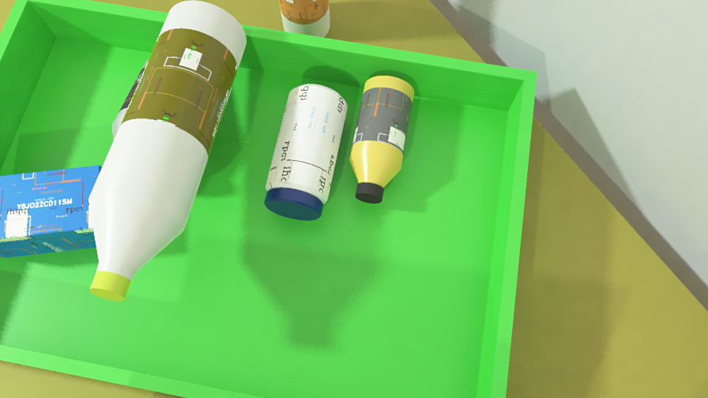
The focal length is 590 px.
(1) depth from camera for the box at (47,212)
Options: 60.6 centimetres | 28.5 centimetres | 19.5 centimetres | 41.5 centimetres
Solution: 60.6 centimetres
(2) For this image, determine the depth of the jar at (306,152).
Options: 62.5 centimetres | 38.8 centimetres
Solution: 62.5 centimetres
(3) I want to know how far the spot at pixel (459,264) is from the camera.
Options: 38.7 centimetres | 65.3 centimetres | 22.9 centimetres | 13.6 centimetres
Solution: 65.3 centimetres
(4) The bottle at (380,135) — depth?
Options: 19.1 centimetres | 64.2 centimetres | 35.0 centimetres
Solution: 64.2 centimetres
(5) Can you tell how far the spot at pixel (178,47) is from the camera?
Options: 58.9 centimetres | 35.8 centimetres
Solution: 58.9 centimetres
